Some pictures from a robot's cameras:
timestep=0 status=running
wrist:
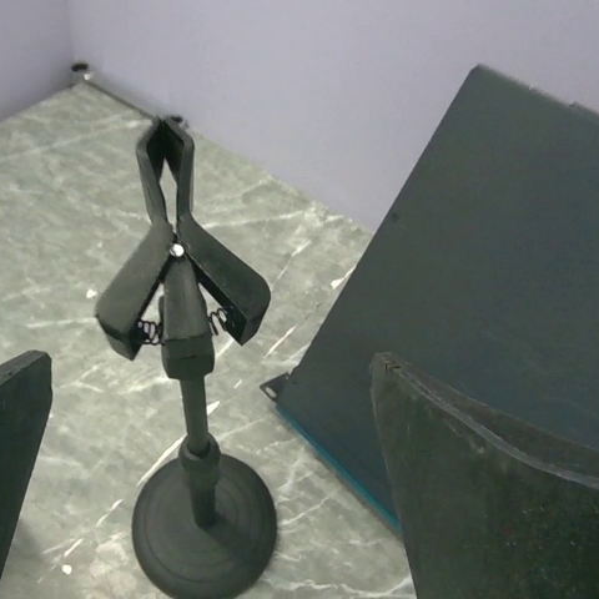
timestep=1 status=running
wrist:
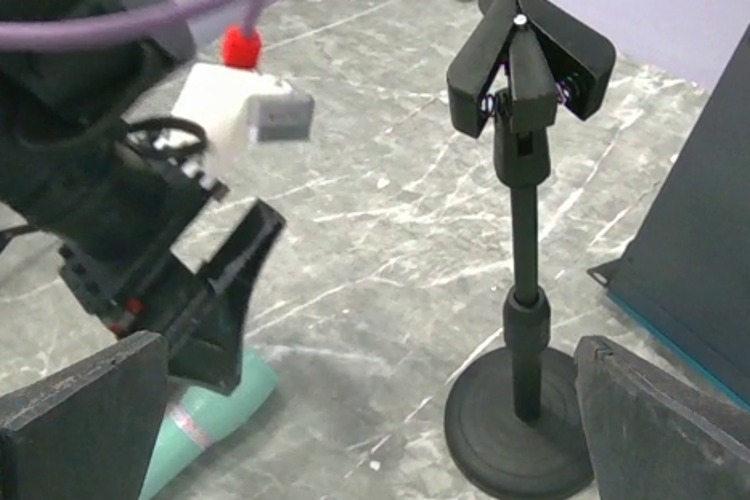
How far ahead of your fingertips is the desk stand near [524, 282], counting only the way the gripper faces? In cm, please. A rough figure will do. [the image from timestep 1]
Approx. 13 cm

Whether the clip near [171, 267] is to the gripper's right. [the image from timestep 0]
No

